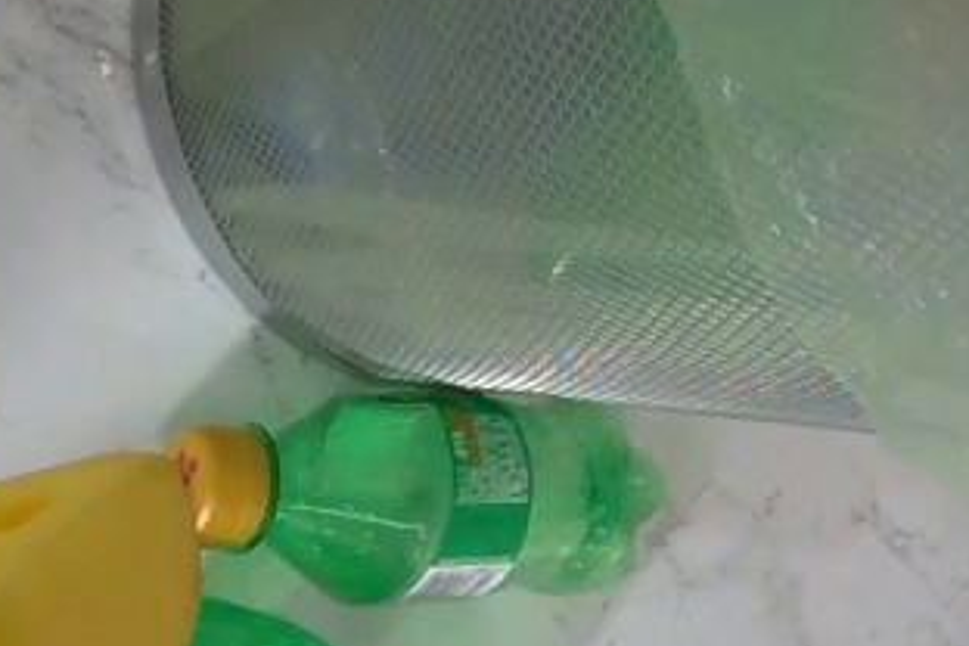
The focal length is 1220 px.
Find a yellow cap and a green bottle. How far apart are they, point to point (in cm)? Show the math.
Yellow cap: at (222, 461), depth ≈ 29.7 cm
Green bottle: at (420, 492), depth ≈ 32.3 cm
Offset across the image ≈ 4.6 cm
Depth offset = 32.3 - 29.7 = 2.6 cm
Distance = sqrt(offset across the image^2 + depth offset^2) = sqrt(4.6^2 + 2.6^2) = 5.3 cm
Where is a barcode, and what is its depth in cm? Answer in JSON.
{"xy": [448, 582], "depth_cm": 33.5}
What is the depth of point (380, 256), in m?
0.295
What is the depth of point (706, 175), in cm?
21.2
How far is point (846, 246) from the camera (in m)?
0.195
